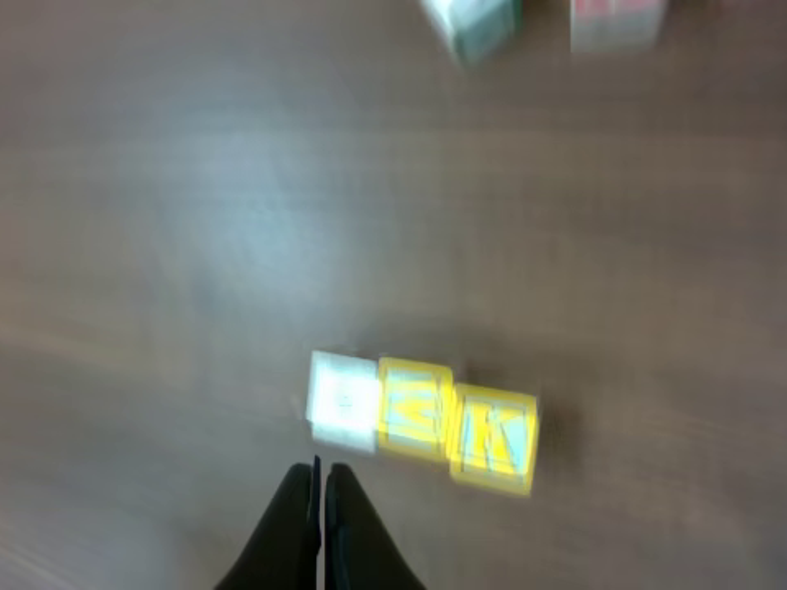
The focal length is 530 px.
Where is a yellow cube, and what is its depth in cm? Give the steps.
Location: (492, 448)
Endpoints: (450, 432), (536, 446)
Apparent size = √((536 − 450)² + (446 − 432)²) = 87 px
Real size ≈ 3.0 cm
Distance = focal length × real size ÷ apparent size = 530 × 3.0 ÷ 87 = 18.3 cm
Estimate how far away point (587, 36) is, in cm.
20.8
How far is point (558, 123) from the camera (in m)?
0.212
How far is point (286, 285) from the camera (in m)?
0.263
